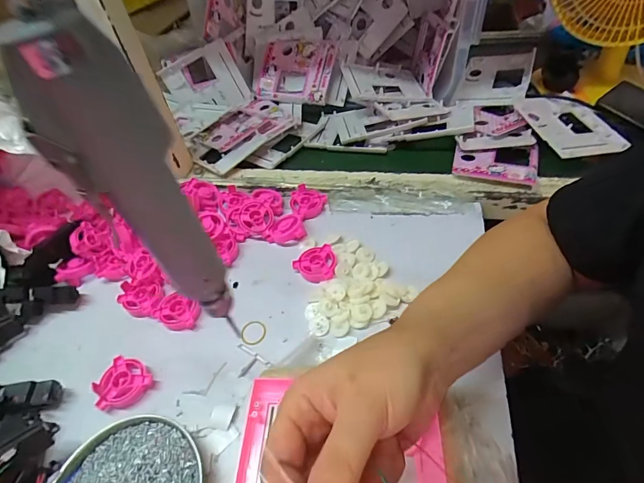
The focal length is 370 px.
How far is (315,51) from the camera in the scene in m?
0.703

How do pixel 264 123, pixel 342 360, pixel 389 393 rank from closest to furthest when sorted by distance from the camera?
pixel 389 393 < pixel 342 360 < pixel 264 123

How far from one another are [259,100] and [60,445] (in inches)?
24.70

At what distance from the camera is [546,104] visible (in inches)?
23.58

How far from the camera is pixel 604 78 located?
2.105 feet

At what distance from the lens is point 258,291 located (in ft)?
1.546

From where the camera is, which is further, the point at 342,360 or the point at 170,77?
the point at 170,77

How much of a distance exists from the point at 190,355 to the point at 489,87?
25.77 inches

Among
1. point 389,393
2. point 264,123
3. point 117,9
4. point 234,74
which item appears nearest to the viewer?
point 389,393

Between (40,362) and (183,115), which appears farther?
(183,115)

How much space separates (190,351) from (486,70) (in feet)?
2.263

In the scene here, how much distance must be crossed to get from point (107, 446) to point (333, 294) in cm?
26.3

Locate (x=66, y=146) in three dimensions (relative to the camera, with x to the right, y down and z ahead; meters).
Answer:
(-0.106, -0.039, 0.154)

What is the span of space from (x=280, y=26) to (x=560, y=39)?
55.9 cm

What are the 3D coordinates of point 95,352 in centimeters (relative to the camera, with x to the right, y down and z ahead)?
(-26.8, 13.2, 44.0)

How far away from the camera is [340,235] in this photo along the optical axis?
0.517 m

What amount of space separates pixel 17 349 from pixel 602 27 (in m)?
0.895

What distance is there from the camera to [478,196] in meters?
0.518

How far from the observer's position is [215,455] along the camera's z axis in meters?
0.346

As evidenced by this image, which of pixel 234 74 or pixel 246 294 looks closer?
pixel 246 294

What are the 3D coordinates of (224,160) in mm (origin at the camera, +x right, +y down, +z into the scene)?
(-164, -136, 627)

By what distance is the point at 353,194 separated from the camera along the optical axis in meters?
0.559

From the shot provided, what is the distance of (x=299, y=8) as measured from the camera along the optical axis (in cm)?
74.2
